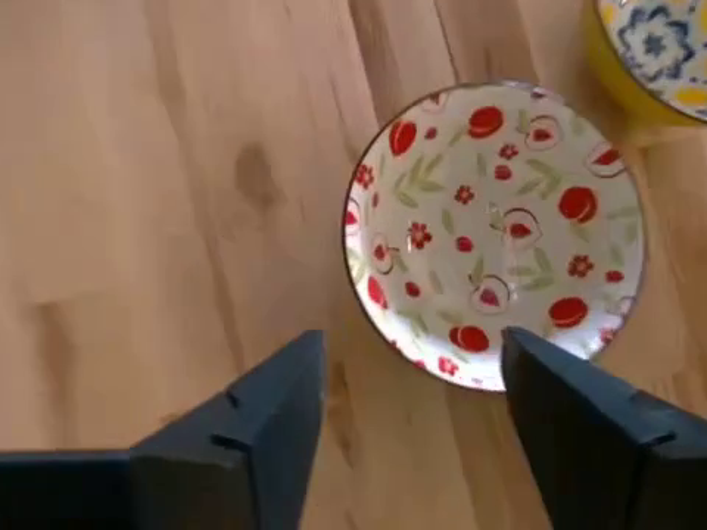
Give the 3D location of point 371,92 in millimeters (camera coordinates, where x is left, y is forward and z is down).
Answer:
(-10, 239, -87)

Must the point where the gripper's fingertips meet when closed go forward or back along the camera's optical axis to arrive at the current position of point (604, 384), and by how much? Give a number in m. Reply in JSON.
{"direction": "back", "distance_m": 0.034}

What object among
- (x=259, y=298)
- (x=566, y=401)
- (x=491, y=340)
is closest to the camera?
(x=566, y=401)

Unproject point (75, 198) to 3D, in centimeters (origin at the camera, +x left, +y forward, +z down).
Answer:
(13.0, 22.8, -3.1)

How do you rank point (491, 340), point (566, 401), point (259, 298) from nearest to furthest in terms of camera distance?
point (566, 401) → point (491, 340) → point (259, 298)

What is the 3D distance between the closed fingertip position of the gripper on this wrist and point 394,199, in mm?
114

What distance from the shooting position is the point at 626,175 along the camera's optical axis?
184 mm

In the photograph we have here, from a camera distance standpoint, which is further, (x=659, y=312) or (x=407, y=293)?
(x=659, y=312)

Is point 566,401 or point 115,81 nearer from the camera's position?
point 566,401

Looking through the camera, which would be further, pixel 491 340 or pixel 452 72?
pixel 452 72

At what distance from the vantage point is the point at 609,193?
7.49 inches

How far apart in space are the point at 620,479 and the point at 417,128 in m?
0.15

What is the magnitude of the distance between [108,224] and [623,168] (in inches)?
8.96

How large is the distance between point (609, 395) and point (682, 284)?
0.22 metres

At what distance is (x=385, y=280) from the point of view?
0.21 m

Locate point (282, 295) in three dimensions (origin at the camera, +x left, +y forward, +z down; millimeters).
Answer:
(34, 230, 14)

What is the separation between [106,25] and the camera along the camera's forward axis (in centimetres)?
23.5

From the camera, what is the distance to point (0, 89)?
0.23 metres

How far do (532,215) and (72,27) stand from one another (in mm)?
237

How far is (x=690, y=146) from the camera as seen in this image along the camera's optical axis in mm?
246

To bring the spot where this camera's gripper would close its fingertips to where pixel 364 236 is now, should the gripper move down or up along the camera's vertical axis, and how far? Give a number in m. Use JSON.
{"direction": "up", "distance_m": 0.030}

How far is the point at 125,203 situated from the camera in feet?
0.75

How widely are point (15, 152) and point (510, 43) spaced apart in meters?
0.25

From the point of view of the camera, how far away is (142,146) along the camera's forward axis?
232mm

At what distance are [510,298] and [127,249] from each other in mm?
181

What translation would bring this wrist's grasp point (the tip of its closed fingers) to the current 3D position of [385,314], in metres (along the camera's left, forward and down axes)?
(0.003, 0.079, 0.001)

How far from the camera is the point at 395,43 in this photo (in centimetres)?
24.2
